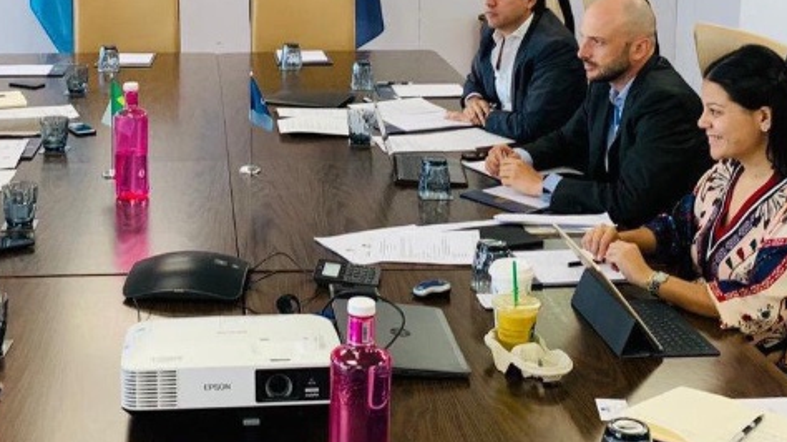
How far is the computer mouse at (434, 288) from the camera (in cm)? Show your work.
Edges: (411, 292), (451, 285)
Physical size: about 7.7 cm
Size in the image = sqrt((451 - 411)^2 + (292 - 285)^2) = 41 px
Focal length: about 1400 px
Depth = focal length * physical size / size in the image = 1400 * 7.7 / 41 = 262.9 cm
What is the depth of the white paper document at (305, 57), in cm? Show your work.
Edges: (274, 54), (330, 58)
Physical size: about 22.8 cm
Size in the image = sqrt((330 - 274)^2 + (58 - 54)^2) = 56 px
Depth = focal length * physical size / size in the image = 1400 * 22.8 / 56 = 570.0 cm
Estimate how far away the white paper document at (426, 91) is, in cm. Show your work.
Edges: (392, 90), (463, 90)
Physical size: about 25.1 cm
Size in the image = 463 - 392 = 71 px
Depth = focal length * physical size / size in the image = 1400 * 25.1 / 71 = 494.9 cm
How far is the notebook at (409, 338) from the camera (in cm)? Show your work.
Edges: (332, 303), (470, 374)
Physical size: about 26.0 cm
Size in the image = sqrt((470 - 332)^2 + (374 - 303)^2) = 155 px
Depth = focal length * physical size / size in the image = 1400 * 26.0 / 155 = 234.8 cm
